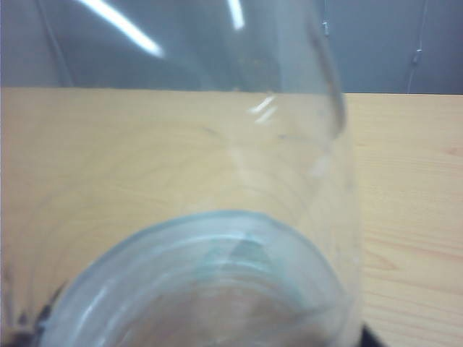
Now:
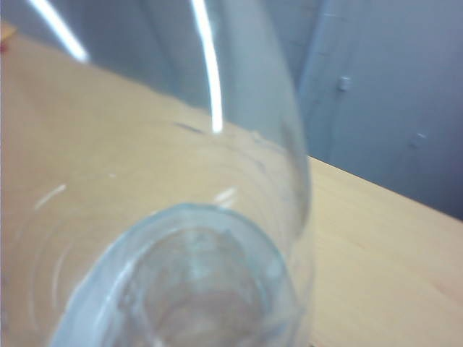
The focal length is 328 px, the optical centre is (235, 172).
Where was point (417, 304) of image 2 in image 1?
[432, 176]
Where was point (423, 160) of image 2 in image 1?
[428, 75]
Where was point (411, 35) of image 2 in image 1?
out of view
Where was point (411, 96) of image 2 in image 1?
[392, 16]
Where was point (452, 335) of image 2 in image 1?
out of view
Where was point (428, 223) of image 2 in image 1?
[430, 108]
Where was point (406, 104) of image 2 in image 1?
[391, 26]
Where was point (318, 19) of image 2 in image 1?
out of view
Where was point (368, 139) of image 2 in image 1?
[366, 75]
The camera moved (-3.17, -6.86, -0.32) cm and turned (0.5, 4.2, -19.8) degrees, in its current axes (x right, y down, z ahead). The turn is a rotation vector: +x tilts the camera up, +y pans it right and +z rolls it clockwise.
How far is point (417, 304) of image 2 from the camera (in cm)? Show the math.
In image 1: (432, 176)
Lens distortion: small
With the camera's turn undone = (432, 176) rotated by (-0.5, -4.2, 19.8) degrees = (388, 239)
Disparity in y = 239 - 304 = -65 px
Pixels from centre = 239 - 172 = 67 px
Depth = (focal length × move down - pixels from centre × move ahead) / disparity = (328 × (-6.86) - 67 × (-0.32)) / (-65) = (-2250.08 - (-21.44)) / (-65) = -2228.64 / (-65) = 34.3 cm
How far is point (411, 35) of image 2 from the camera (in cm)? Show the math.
In image 1: out of view, so can't triangulate
Depth ≈ 143.7 cm
